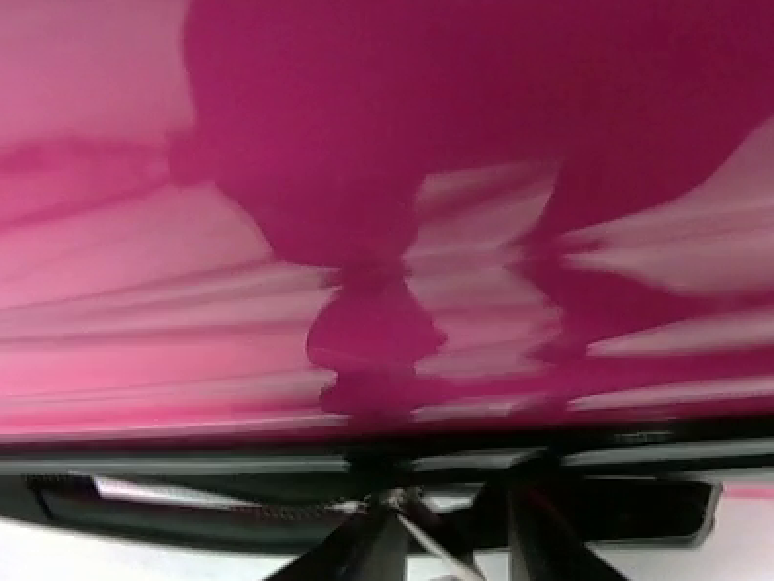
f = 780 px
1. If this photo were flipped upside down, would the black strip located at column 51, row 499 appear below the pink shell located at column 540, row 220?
no
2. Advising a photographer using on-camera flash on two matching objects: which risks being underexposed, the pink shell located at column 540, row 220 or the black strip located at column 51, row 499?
the black strip
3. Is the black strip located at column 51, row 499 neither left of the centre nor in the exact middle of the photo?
no
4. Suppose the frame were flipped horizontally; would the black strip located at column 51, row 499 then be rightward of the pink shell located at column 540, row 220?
yes
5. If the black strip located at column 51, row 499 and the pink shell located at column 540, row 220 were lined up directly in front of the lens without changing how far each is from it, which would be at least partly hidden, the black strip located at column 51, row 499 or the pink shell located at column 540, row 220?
the black strip
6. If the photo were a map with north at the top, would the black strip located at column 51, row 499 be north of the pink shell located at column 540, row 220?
no
